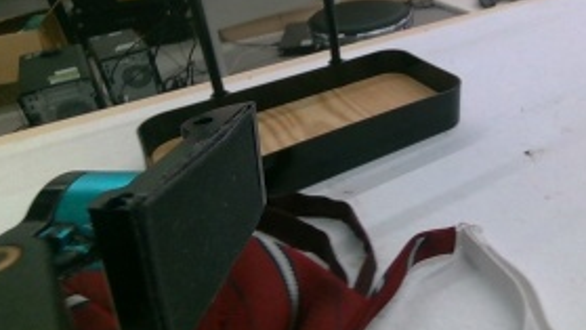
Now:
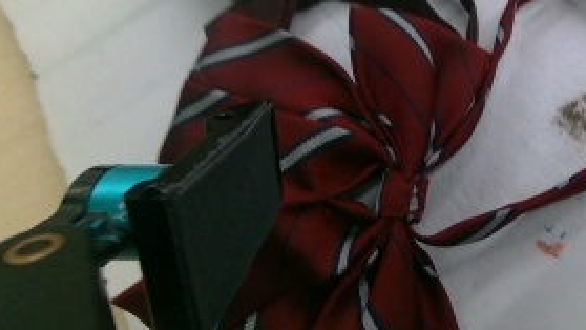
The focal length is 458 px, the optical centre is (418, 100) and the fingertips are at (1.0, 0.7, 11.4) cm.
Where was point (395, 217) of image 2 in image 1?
out of view
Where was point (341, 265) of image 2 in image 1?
out of view
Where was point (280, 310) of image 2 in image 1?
out of view
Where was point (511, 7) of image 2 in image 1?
[403, 259]
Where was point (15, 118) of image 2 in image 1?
out of view
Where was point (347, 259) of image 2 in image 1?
out of view
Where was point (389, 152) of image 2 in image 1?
out of view
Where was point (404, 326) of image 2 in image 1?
out of view
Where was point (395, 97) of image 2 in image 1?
out of view
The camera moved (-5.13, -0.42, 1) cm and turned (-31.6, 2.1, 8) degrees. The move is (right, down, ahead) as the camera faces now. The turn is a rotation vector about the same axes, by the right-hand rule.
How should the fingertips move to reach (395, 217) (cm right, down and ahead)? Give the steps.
Match in image 1: out of view, so can't triangulate
Depth ≈ 14.5 cm
Right of the camera = (x − centre x) × depth / focal length = (395 − 418) × 14.5 / 458 = -0.7 cm
Down from the camera = (y − centre y) × depth / focal length = (217 − 100) × 14.5 / 458 = 3.7 cm
Offset = (right, down, depth) − fingertips = (-0.7, 3.7, 14.5) − (1.0, 0.7, 11.4) = (-1.7, 3.0, 3.1) cm
If I closed now, would that point be between the fingertips? no
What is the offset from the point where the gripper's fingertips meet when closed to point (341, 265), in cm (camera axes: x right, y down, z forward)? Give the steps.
Match in image 1: out of view, so can't triangulate
Depth ≈ 14.1 cm
Right of the camera = (x − centre x) × depth / focal length = (341 − 418) × 14.1 / 458 = -2.4 cm
Down from the camera = (y − centre y) × depth / focal length = (265 − 100) × 14.1 / 458 = 5.1 cm
Offset = (right, down, depth) − fingertips = (-2.4, 5.1, 14.1) − (1.0, 0.7, 11.4) = (-3.4, 4.4, 2.7) cm
If I closed now, would that point be between the fingertips? no
